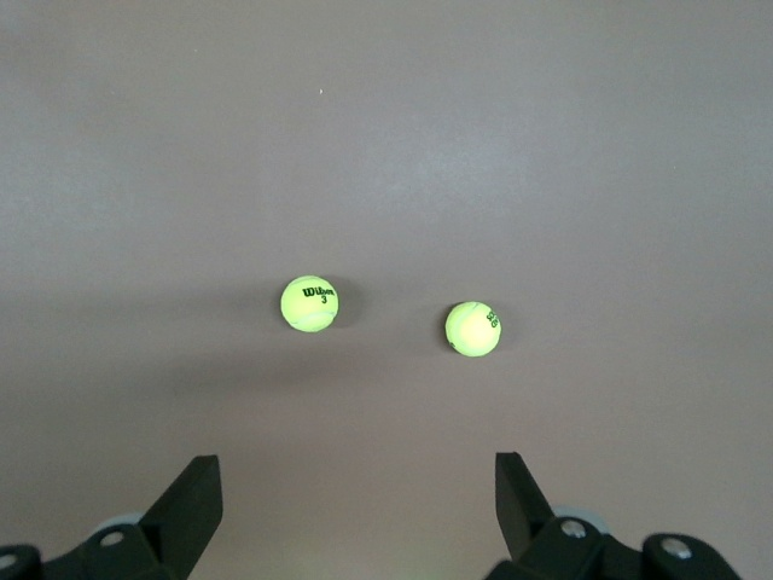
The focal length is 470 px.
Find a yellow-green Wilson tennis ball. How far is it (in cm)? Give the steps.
Location: (309, 296)
Edge pixels: (280, 303), (337, 303)
Size in pixels = 337 - 280 = 57 px
Real size ≈ 6.6 cm
Distance from the camera = focal length * real size / size in pixels = 470 * 6.6 / 57 = 54.4 cm
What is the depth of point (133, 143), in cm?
56.5
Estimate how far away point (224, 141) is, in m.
0.569
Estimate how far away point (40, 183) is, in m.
0.567
